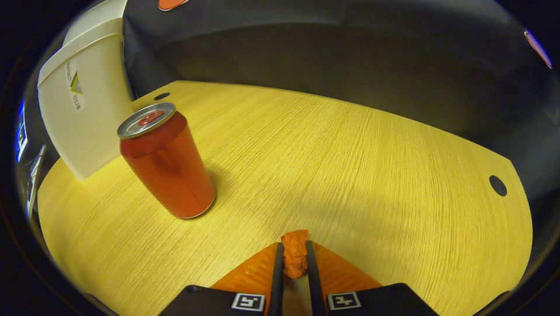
1. how far the crumpled orange paper ball at (295,253) from the upright red pop can at (168,158)
(in m)
0.126
2. Range to the spot at (393,35)? (in m)
0.206
3. What's the z-distance of the pale wooden desktop at (376,167) from the camera? (in m)
0.219
4. Calculate the distance from the pale wooden desktop at (376,167) to the spot at (163,209). (in m)
0.269
5. Compute the depth of the upright red pop can at (168,158) in camera coordinates. (in m)
0.122
6. How far off is the spot at (285,149) from whoever took this picture? (in m)
0.253
